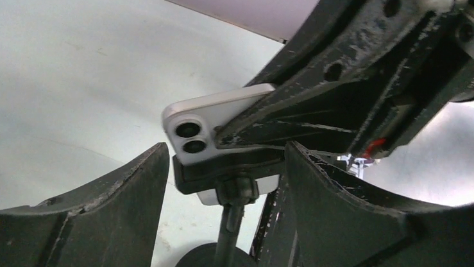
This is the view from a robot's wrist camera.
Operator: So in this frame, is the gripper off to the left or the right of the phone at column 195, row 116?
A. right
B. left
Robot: A.
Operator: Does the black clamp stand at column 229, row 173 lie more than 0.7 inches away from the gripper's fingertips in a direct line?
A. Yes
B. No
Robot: A.
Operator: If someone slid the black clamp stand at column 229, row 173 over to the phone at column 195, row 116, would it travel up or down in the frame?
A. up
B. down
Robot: A.
